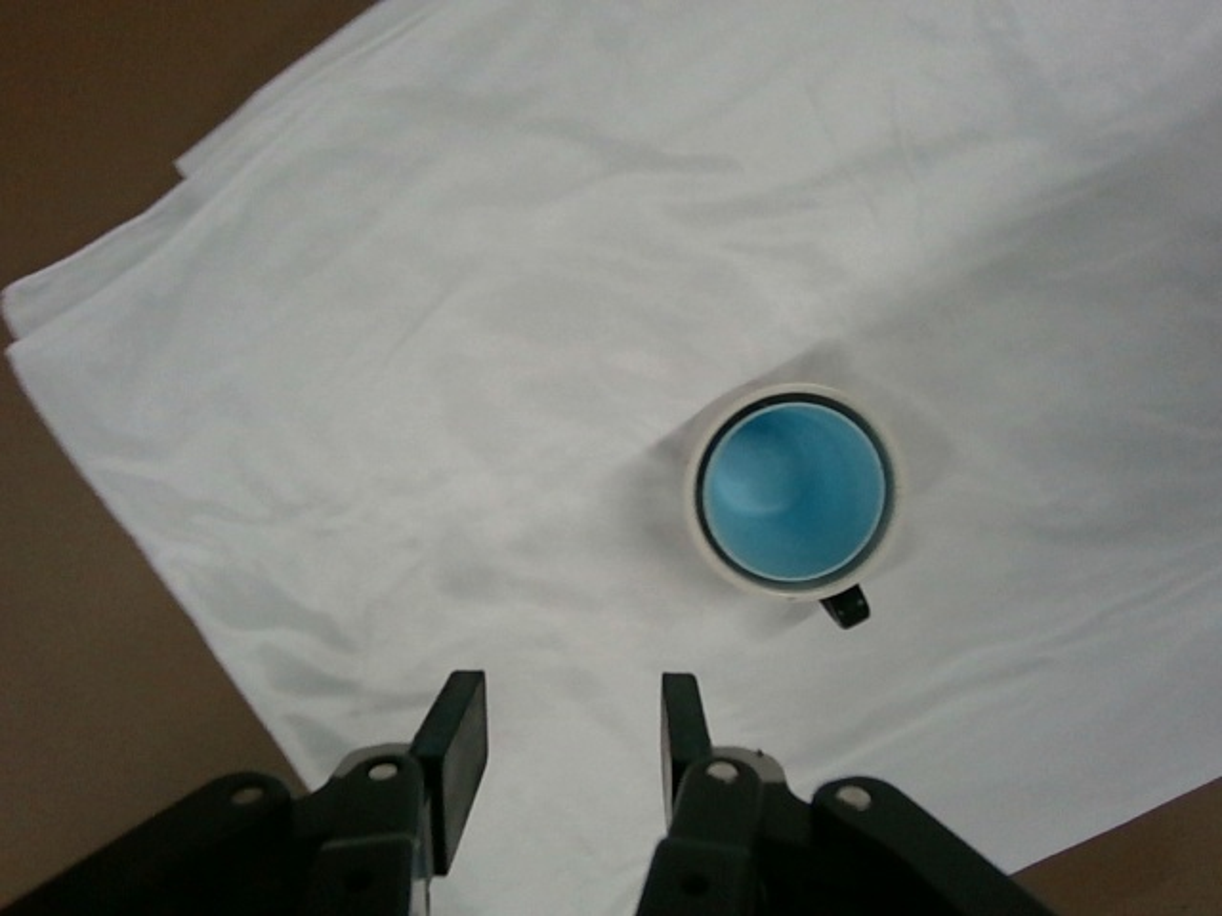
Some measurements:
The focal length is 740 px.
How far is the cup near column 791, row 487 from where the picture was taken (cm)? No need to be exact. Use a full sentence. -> The cup near column 791, row 487 lies at roughly 39 centimetres from the camera.
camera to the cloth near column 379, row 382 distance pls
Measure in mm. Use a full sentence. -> Measured from the camera, the cloth near column 379, row 382 is 387 millimetres away.
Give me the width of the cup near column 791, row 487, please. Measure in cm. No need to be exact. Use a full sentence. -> The width of the cup near column 791, row 487 is 10 centimetres.
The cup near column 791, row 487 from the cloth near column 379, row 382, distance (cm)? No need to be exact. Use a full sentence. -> The distance of the cup near column 791, row 487 from the cloth near column 379, row 382 is about 22 centimetres.
